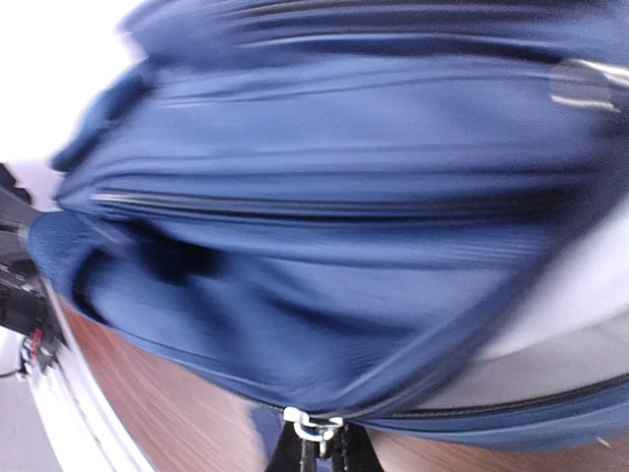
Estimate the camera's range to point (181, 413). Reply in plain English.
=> Point (181, 413) sits 8.5 inches from the camera.
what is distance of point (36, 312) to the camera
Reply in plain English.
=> From the lens, point (36, 312) is about 13.8 inches away.
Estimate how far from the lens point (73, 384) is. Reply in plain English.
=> Point (73, 384) is at a depth of 11.1 inches.
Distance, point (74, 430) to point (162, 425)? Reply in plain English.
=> Taking depth into account, point (74, 430) and point (162, 425) are 6.2 inches apart.
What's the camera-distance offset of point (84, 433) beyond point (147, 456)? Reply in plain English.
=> In this image, point (84, 433) is behind point (147, 456) by roughly 1.4 inches.
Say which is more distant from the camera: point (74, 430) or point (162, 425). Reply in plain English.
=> When point (74, 430) and point (162, 425) are compared by camera distance, the farther is point (74, 430).
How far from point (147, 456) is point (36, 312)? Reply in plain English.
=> The real-world distance between point (36, 312) and point (147, 456) is approximately 12.2 inches.
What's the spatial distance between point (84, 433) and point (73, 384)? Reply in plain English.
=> The vector from point (84, 433) to point (73, 384) has a length of 2.5 inches.
